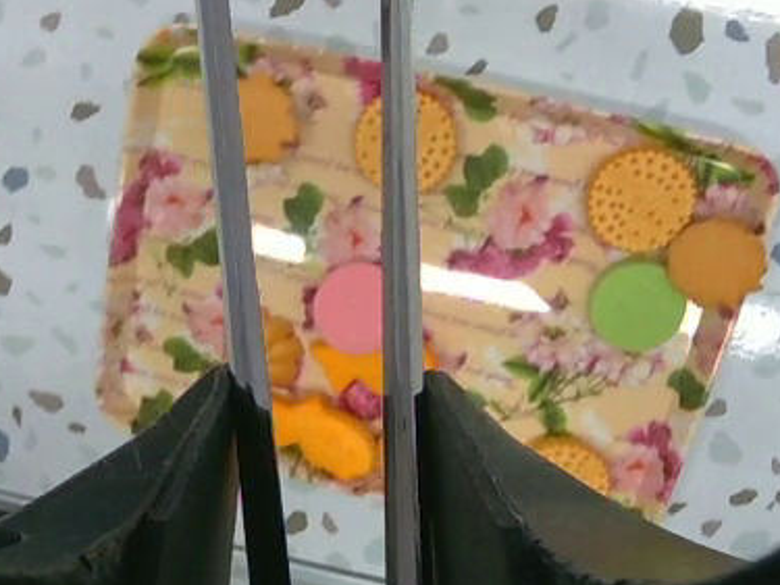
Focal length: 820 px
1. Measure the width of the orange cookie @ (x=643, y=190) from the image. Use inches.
approximately 1.9 in
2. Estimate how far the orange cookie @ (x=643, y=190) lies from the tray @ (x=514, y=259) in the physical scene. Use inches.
approximately 2.6 in
